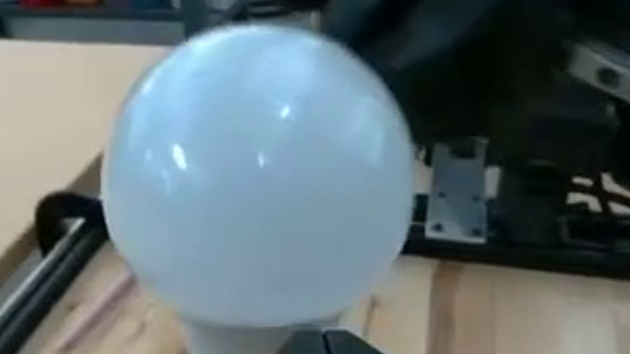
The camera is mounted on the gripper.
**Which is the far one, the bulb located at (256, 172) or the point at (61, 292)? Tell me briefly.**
The point at (61, 292) is deeper.

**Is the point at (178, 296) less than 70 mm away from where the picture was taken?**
No

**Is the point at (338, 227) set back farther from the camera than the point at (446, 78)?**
No

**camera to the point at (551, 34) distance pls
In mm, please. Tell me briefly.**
183 mm from the camera.

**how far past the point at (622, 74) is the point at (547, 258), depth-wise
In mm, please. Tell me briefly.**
Estimated 373 mm.

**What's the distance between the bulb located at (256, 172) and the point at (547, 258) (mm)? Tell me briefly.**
It's about 485 mm.

